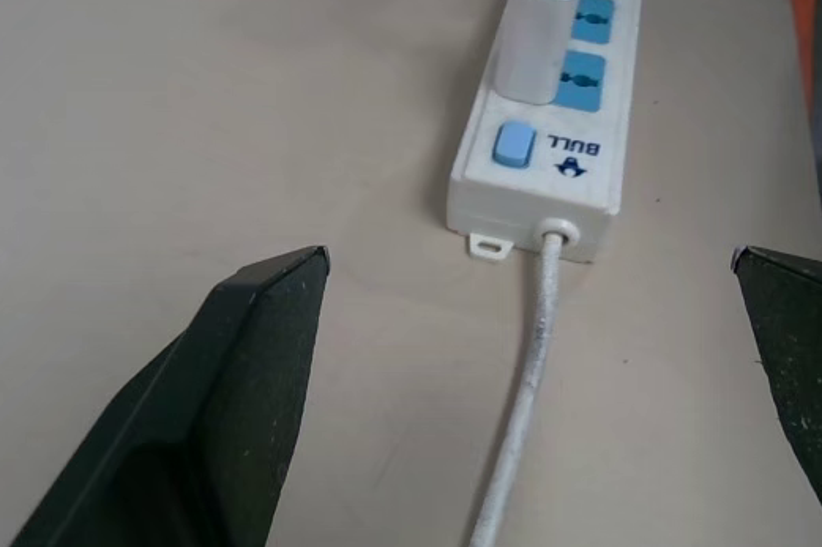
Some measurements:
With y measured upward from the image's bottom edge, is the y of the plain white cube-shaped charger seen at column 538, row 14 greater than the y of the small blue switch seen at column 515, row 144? Yes.
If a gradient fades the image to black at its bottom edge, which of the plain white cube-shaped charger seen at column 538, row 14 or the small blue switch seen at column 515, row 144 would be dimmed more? The small blue switch.
